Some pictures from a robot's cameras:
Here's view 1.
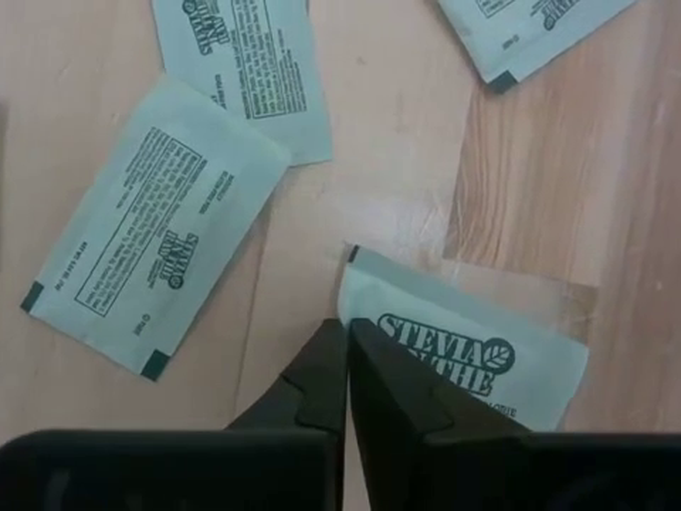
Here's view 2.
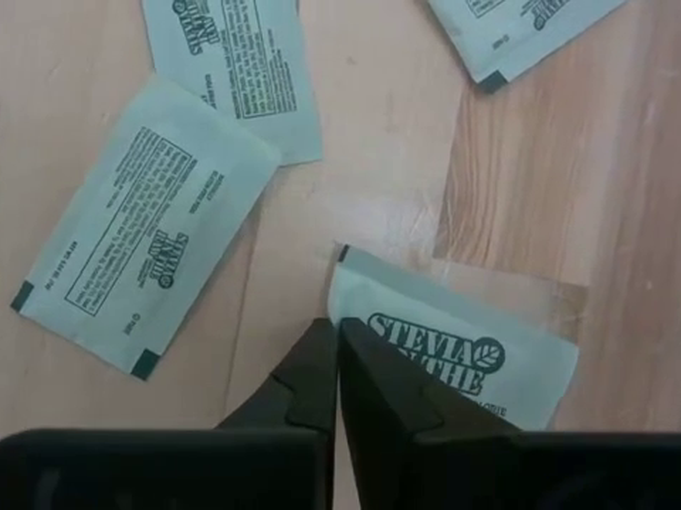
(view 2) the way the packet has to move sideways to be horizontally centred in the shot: right.
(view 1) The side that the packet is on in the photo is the left.
